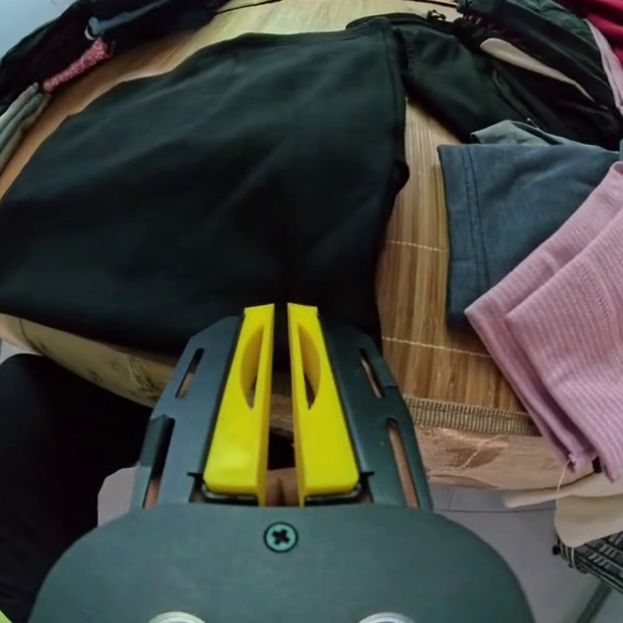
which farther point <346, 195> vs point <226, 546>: point <346, 195>
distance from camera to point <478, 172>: 20 cm
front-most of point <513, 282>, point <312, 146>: point <513, 282>
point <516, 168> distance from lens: 18 cm
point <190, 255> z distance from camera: 20 cm
